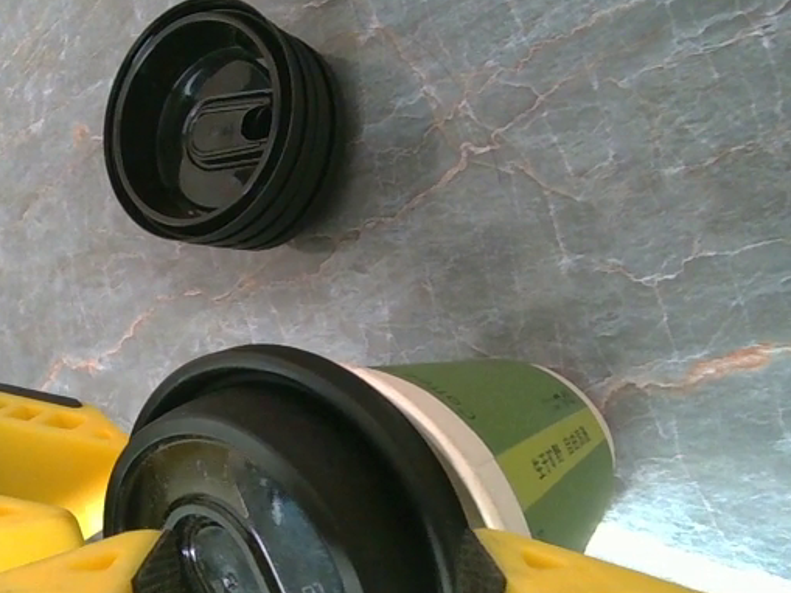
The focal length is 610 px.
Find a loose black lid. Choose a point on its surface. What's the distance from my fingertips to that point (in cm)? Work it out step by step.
Where the fingertips would meet: pixel (317, 557), depth ≈ 9.3 cm
Loose black lid: pixel (219, 126), depth ≈ 23.6 cm
Ahead = object depth - fingertip depth = 23.6 - 9.3 = 14.3 cm
Right of the fingertips ≈ -3.8 cm
Down from the fingertips ≈ -11.4 cm
Total distance = sqrt(ahead^2 + right^2 + down^2) = sqrt(14.3^2 + (-3.8)^2 + (-11.4)^2) = 18.7 cm
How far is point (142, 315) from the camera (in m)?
0.36
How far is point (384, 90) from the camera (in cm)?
23.6
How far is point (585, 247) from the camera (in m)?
0.19
